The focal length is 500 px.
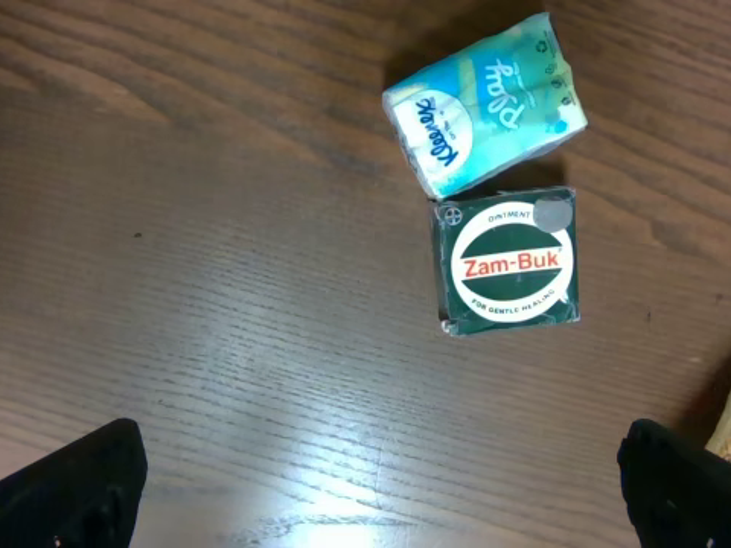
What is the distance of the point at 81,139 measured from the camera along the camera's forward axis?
0.765 ft

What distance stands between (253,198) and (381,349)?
99 millimetres

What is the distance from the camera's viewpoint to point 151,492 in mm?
270

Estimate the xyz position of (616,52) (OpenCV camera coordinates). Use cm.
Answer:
(11.8, -10.4, 22.8)

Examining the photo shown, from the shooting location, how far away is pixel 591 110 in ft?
0.76

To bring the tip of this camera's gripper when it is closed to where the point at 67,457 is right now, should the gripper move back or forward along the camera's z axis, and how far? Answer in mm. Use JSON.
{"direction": "back", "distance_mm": 17}

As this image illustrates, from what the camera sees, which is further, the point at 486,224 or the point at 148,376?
the point at 148,376

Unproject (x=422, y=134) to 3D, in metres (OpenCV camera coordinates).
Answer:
(0.024, -0.058, 0.206)

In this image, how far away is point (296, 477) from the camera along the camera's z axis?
10.58 inches

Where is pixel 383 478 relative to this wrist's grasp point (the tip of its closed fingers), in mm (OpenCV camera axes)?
(8, 78, 174)

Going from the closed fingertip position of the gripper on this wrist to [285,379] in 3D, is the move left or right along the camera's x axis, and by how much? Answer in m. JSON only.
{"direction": "left", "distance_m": 0.043}

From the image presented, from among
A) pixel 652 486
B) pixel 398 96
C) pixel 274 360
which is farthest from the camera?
pixel 274 360

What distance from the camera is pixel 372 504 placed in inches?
10.73

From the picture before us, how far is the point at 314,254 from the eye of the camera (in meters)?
0.24

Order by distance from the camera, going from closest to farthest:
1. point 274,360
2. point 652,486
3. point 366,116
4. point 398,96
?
point 652,486 → point 398,96 → point 366,116 → point 274,360

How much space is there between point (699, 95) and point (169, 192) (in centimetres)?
25.9

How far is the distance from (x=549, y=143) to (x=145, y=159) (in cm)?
18.4

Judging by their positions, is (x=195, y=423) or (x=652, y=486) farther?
(x=195, y=423)

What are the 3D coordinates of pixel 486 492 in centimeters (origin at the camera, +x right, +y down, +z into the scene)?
(6.8, 12.2, 27.2)

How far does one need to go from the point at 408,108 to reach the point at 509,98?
4.1cm

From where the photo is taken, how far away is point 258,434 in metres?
0.26

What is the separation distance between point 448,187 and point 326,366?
11.1 cm

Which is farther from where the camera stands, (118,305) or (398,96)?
(118,305)

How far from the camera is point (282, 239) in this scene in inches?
9.58

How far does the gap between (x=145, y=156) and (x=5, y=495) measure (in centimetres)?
19.6

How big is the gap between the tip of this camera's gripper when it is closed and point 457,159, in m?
0.14

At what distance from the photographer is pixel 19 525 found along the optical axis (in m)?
0.07
